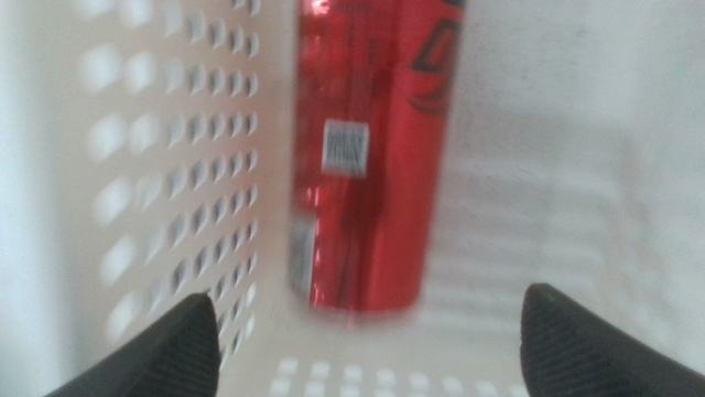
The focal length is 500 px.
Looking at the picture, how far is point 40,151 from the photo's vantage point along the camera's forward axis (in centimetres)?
12.0

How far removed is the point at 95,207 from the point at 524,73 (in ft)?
0.55

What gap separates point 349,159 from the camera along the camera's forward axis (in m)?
0.19

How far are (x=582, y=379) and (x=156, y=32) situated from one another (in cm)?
13.6

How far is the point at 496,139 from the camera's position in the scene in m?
0.22

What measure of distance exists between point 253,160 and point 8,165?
0.10 meters

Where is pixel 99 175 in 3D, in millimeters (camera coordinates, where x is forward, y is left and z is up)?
(125, 64, 6)

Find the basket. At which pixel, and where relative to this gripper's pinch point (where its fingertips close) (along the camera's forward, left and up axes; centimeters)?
(165, 165), offset (3.5, 6.3, 3.9)

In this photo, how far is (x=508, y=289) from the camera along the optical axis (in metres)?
0.23

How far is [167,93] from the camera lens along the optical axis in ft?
0.49

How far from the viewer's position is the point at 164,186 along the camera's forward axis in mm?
154

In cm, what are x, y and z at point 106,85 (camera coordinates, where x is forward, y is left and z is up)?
(12.4, 6.3, 2.9)

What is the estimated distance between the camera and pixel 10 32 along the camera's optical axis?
112 mm

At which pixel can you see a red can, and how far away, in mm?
(369, 154), 186 mm

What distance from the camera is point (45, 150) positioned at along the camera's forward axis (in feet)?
0.39

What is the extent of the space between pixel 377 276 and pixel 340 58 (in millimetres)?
84

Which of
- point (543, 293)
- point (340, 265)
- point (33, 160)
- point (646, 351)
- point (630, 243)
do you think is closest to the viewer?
point (646, 351)

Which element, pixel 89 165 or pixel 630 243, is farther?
pixel 630 243

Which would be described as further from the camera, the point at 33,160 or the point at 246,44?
the point at 246,44
